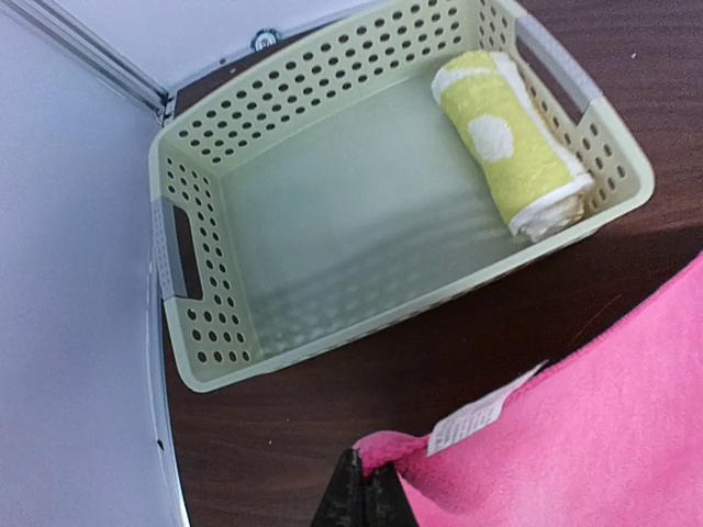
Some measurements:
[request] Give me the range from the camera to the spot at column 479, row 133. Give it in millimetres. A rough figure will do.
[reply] I'd estimate 215 mm.
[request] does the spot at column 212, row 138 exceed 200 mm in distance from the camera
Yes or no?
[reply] Yes
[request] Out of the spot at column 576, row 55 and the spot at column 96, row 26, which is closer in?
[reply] Should be the spot at column 576, row 55.
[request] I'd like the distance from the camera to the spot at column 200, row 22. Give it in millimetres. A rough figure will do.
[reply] Estimated at 341 mm.
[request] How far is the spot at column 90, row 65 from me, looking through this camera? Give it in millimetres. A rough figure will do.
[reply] Its depth is about 318 mm.
